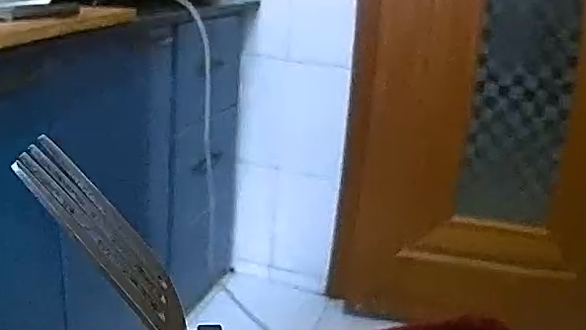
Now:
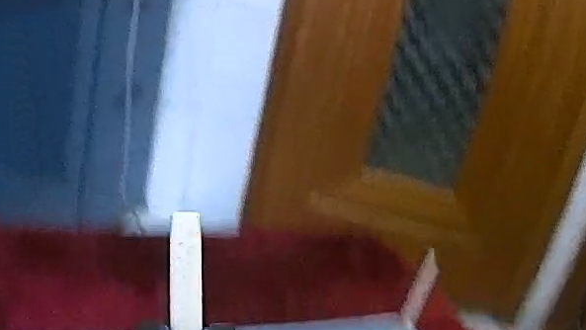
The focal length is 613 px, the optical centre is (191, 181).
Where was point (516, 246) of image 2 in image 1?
out of view
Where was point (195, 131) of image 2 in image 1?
[276, 191]
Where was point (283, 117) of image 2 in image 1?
[366, 169]
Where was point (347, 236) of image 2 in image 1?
[469, 324]
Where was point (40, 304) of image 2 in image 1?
out of view
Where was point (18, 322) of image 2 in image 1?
out of view
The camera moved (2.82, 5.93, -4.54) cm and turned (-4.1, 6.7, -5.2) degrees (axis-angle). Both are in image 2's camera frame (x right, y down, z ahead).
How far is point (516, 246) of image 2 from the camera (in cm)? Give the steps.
Match in image 1: out of view, so can't triangulate
Depth by eye ≈ 145.5 cm
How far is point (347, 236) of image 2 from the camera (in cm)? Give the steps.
Match in image 1: (469, 324)
Lens distortion: too large to triangulate
Depth by eye ≈ 59.5 cm
